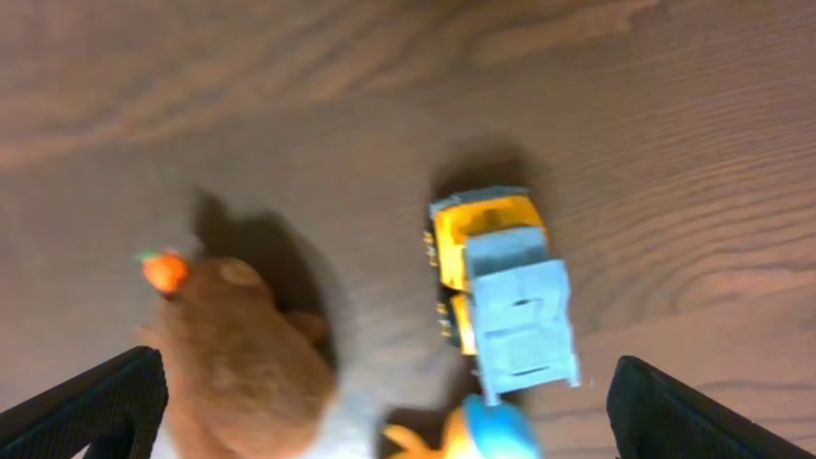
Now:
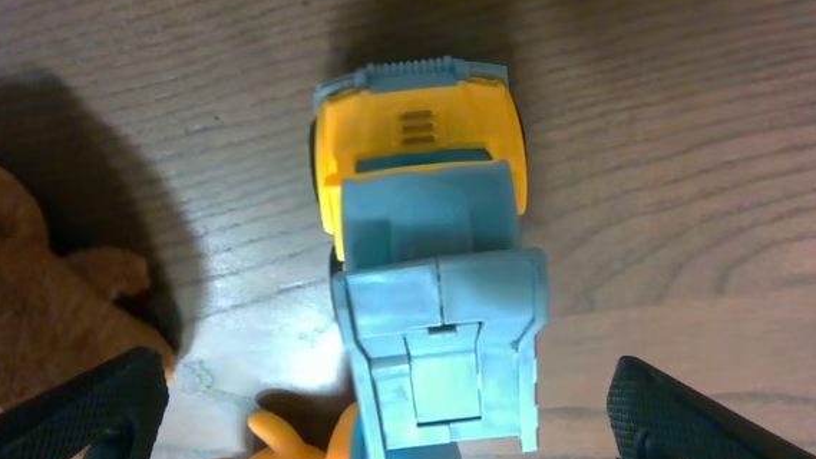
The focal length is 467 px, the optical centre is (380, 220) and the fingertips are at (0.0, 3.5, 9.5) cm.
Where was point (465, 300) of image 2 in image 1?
[531, 286]
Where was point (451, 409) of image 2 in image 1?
[529, 363]
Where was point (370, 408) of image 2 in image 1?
[487, 364]
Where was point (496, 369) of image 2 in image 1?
[550, 336]
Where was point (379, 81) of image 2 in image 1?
[466, 199]
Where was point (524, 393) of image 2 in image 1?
[566, 351]
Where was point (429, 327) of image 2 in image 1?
[515, 302]
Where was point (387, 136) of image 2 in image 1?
[479, 222]
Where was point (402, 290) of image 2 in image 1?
[501, 284]
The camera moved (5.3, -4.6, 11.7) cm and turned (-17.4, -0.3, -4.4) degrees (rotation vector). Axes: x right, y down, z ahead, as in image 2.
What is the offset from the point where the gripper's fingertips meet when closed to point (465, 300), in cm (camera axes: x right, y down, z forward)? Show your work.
Same point in image 1: (531, 286)
Lens distortion: small
Corrected for the turn = (531, 286) rotated by (17.4, 0.3, 4.4) degrees = (534, 155)
Shift in y = 155 - 300 = -145 px
Pixels from centre = 155 - 220 = -65 px
Depth = (focal length * move down - pixels from centre * move ahead) / shift = (467 * (-4.6) - (-65) * 11.7) / (-145) = (-2148.2 - (-760.5)) / (-145) = -1387.7 / (-145) = 9.6 cm
Right of the camera = (x - centre x) * depth / focal length = (465 - 380) * 9.6 / 467 = 1.7 cm
Down from the camera = (y - centre y) * depth / focal length = (300 - 220) * 9.6 / 467 = 1.6 cm
Offset = (right, down, depth) - fingertips = (1.7, 1.6, 9.6) - (0.0, 3.5, 9.5) = (1.7, -1.9, 0.1) cm
Between the fingers? maybe
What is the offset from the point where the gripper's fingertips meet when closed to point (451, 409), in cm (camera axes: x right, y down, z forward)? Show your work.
Same point in image 1: (529, 363)
Lens distortion: small
Corrected for the turn = (529, 363) rotated by (17.4, 0.3, 4.4) degrees = (519, 228)
Shift in y = 228 - 409 = -181 px
Pixels from centre = 228 - 220 = 8 px
Depth = (focal length * move down - pixels from centre * move ahead) / shift = (467 * (-4.6) - 8 * 11.7) / (-181) = (-2148.2 - 93.6) / (-181) = -2241.8 / (-181) = 12.4 cm
Right of the camera = (x - centre x) * depth / focal length = (451 - 380) * 12.4 / 467 = 1.9 cm
Down from the camera = (y - centre y) * depth / focal length = (409 - 220) * 12.4 / 467 = 5.0 cm
Offset = (right, down, depth) - fingertips = (1.9, 5.0, 12.4) - (0.0, 3.5, 9.5) = (1.9, 1.5, 2.9) cm
Between the fingers? no
